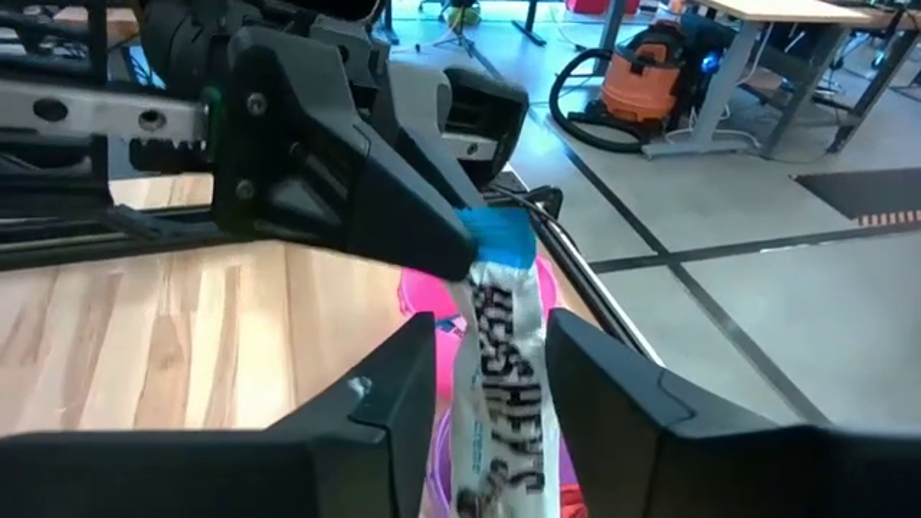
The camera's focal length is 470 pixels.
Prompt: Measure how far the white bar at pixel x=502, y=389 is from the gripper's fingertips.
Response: 0.5in

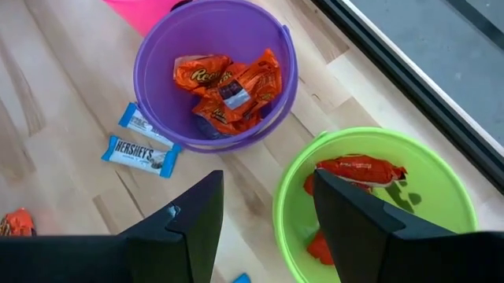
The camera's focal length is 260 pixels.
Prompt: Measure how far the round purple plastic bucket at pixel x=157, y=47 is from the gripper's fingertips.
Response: 8.2in

